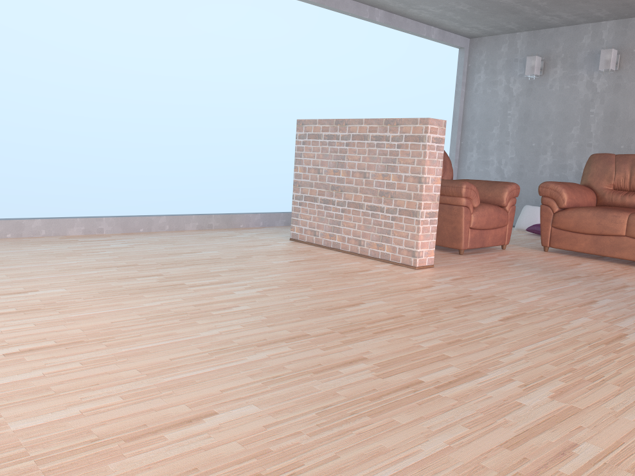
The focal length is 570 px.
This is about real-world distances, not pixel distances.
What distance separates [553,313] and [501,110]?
5021mm

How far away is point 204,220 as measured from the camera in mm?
5384

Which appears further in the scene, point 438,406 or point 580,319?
point 580,319

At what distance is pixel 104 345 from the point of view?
2.12m

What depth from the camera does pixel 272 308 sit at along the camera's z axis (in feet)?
9.15

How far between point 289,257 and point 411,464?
2.85 metres

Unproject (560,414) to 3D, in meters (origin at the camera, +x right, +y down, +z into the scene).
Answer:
(0.75, 0.55, 1.77)

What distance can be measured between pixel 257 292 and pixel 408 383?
1.32 metres

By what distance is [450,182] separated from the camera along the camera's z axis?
4.75 meters

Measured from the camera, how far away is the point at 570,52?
266 inches

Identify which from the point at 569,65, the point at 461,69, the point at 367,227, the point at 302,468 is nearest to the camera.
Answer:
the point at 302,468

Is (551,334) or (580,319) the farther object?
(580,319)

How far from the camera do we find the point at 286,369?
200 centimetres

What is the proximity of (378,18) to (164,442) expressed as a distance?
602 cm

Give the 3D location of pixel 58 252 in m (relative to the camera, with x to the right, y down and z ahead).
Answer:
(-1.75, 0.10, 3.86)

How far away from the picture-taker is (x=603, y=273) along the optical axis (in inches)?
170

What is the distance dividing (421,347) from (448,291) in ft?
3.65

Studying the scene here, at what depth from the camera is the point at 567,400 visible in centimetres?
188

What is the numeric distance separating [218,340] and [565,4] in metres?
5.49

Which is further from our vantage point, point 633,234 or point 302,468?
point 633,234

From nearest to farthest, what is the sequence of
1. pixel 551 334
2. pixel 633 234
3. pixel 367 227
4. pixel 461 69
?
1. pixel 551 334
2. pixel 367 227
3. pixel 633 234
4. pixel 461 69

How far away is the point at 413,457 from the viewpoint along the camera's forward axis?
146 cm

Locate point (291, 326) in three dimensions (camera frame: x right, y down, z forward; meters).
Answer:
(-0.11, 0.39, 2.51)
